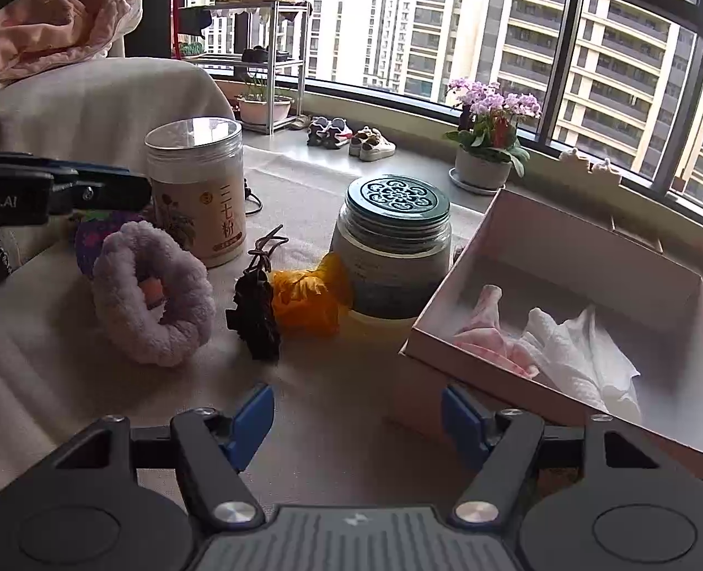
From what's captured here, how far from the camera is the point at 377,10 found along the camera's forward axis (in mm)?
1961

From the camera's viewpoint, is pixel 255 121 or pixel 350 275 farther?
pixel 255 121

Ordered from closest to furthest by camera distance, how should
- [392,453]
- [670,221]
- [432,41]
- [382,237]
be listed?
[392,453]
[382,237]
[670,221]
[432,41]

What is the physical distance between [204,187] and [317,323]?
0.125 meters

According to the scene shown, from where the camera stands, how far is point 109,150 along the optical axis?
13.65 inches

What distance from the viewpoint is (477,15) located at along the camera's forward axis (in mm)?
1731

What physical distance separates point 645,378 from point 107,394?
0.377 meters

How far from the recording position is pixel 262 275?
258 mm

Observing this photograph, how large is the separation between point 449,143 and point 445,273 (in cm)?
199.7

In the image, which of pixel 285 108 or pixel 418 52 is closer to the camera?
pixel 418 52

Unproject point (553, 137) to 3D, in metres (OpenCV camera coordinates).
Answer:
(1.056, -0.783, 1.879)

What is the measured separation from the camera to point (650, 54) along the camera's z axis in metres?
1.362

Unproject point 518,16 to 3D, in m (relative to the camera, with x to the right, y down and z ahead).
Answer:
(0.832, -1.359, 1.628)

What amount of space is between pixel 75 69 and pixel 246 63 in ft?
6.380

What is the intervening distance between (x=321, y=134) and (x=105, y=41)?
168.4cm

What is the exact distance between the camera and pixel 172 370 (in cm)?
23.4

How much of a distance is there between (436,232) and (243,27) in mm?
2840

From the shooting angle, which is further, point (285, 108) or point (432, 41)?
point (285, 108)

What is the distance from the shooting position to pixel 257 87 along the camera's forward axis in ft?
7.674

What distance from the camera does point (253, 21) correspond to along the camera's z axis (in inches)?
91.16

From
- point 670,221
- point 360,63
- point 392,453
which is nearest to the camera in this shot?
point 392,453

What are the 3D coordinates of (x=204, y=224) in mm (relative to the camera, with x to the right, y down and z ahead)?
(-109, -46, 290)

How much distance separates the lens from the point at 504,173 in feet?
5.739
